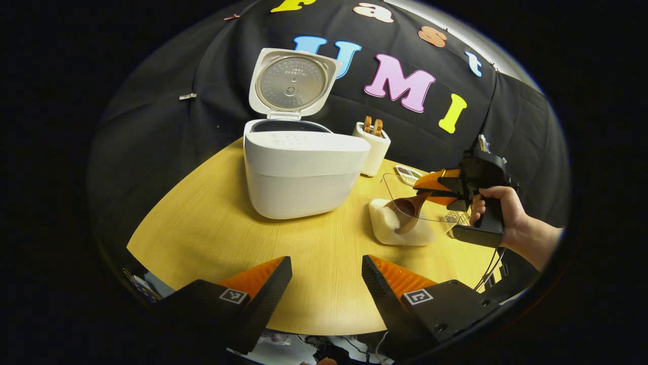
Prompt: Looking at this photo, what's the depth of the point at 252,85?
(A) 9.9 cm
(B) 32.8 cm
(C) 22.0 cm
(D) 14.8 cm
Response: B

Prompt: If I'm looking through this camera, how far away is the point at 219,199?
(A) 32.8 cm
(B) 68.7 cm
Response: A

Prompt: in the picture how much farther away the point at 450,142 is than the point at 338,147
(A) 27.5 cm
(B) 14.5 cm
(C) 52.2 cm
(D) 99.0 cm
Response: C

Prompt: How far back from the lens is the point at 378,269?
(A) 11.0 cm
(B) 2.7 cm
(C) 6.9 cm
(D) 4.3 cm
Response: A

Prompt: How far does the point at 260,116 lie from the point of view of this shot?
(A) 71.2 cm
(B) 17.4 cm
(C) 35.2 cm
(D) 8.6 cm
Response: A

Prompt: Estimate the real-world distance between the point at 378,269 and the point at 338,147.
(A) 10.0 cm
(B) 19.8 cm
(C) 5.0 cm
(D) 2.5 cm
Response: B

